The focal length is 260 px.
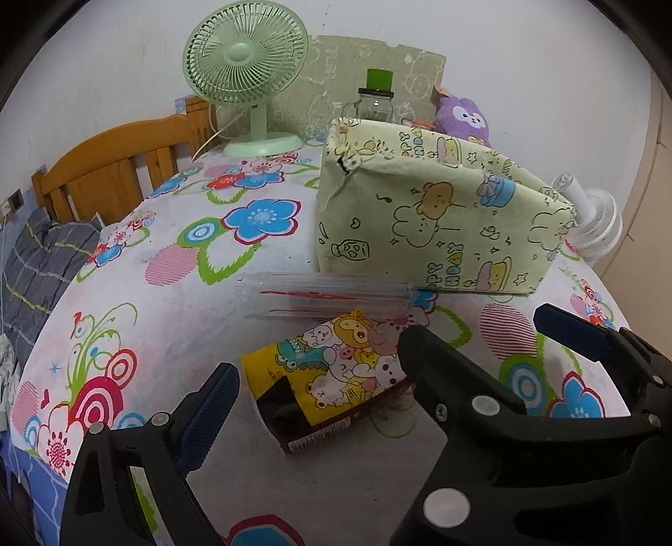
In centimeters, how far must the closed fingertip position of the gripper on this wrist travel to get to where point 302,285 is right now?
4.6

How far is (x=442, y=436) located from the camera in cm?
11.6

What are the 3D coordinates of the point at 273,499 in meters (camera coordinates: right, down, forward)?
(-0.030, 0.095, 0.089)

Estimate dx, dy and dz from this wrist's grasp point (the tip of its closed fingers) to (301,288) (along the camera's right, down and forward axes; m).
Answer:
(-0.021, -0.038, 0.014)

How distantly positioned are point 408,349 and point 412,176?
0.282ft

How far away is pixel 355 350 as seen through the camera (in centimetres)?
12.3

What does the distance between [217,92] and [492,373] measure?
52.0 centimetres

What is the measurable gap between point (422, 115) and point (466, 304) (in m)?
0.58

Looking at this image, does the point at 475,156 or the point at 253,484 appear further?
the point at 475,156

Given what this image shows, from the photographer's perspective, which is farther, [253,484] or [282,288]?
[282,288]

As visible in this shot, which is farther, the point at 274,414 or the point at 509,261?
the point at 509,261

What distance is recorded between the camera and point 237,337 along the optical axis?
153mm

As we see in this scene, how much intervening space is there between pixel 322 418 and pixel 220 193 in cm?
31.2

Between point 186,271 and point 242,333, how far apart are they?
0.290 feet

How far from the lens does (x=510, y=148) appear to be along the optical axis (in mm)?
552

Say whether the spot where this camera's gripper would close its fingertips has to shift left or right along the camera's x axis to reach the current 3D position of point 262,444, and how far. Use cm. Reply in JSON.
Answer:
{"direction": "left", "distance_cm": 3.8}

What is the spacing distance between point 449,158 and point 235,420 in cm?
30.7

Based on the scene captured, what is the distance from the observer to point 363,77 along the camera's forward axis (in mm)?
454

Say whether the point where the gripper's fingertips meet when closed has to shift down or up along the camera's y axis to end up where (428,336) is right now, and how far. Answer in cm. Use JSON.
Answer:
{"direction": "up", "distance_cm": 2.1}

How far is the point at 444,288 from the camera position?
188 millimetres

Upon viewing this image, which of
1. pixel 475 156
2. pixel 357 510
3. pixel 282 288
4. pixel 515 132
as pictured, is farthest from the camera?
pixel 515 132

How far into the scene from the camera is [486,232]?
0.15m

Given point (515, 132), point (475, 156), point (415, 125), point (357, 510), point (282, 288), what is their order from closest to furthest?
point (357, 510) < point (282, 288) < point (475, 156) < point (415, 125) < point (515, 132)

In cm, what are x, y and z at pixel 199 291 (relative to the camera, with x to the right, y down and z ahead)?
(-10.6, -0.2, 17.7)

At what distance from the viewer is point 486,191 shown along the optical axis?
124mm

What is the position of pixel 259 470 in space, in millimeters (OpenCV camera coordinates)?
(-38, 84, 99)

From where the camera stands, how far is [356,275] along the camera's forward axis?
17.1 centimetres
